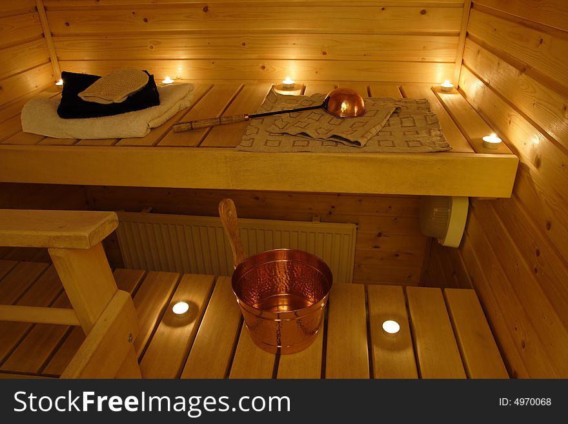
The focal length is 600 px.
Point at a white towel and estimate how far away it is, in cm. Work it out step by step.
Location: (105, 124)
Edge pixels: (22, 127), (190, 104)
Size in the image = √((190 - 22)² + (127 - 104)²) = 170 px
Real size ≈ 38.7 cm
Distance from the camera = focal length × real size / size in the image = 600 × 38.7 / 170 = 136.6 cm
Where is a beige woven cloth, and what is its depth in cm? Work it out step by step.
Location: (345, 133)
Edge pixels: (246, 129), (440, 129)
Size in the image = 440 - 246 = 194 px
Real size ≈ 43.0 cm
Distance from the camera = focal length × real size / size in the image = 600 × 43.0 / 194 = 133.0 cm
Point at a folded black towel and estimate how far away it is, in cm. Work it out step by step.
Location: (99, 109)
Edge pixels: (61, 97), (158, 99)
Size in the image = √((158 - 61)² + (99 - 97)²) = 97 px
Real size ≈ 22.8 cm
Distance from the camera = focal length × real size / size in the image = 600 × 22.8 / 97 = 141.0 cm
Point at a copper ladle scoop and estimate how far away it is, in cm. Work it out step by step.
Location: (330, 104)
Edge pixels: (172, 127), (363, 100)
Size in the image = √((363 - 172)² + (127 - 100)²) = 193 px
Real size ≈ 45.1 cm
Distance from the camera = focal length × real size / size in the image = 600 × 45.1 / 193 = 140.2 cm
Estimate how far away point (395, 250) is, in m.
1.89
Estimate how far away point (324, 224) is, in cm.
179.3
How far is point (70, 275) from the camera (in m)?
1.00
